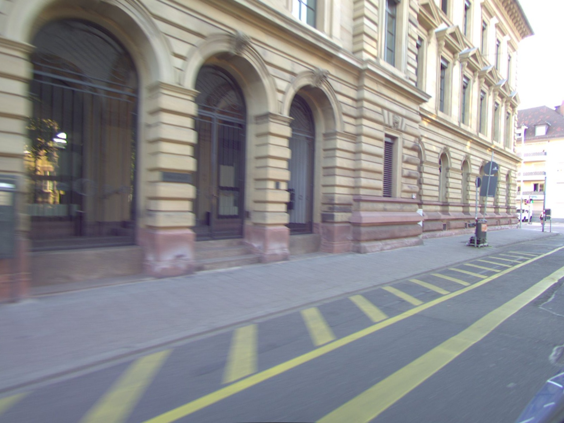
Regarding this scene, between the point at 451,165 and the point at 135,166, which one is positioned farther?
the point at 451,165

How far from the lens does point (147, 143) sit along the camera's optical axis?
6.92 m

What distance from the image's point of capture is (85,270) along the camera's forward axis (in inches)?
241

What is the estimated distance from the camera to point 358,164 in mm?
11105

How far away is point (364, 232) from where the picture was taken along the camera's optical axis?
10.9 m

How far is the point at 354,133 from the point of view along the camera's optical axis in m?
11.2

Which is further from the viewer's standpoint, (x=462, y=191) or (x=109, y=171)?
(x=462, y=191)

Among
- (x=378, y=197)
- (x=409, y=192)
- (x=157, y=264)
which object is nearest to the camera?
(x=157, y=264)

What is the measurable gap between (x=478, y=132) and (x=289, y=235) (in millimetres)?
18823

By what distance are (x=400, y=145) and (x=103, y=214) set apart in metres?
10.2

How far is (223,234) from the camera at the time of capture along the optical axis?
9.68 metres

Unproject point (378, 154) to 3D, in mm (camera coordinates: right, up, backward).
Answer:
(3237, 1847, -11778)

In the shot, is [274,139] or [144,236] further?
[274,139]

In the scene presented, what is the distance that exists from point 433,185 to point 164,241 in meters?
14.5

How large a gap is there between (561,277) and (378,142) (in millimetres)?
6089

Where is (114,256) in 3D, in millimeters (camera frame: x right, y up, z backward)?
(-3097, -799, -6418)

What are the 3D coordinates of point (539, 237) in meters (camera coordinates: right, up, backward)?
(15.27, -1.46, -21.02)

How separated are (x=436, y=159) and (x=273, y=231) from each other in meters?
12.1

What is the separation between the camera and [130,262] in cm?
665

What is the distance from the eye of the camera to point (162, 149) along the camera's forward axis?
6.62 meters

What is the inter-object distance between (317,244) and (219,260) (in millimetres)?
3857

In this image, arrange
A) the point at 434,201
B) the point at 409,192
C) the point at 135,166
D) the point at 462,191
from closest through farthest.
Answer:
the point at 135,166
the point at 409,192
the point at 434,201
the point at 462,191

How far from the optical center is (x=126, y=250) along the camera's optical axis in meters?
6.59
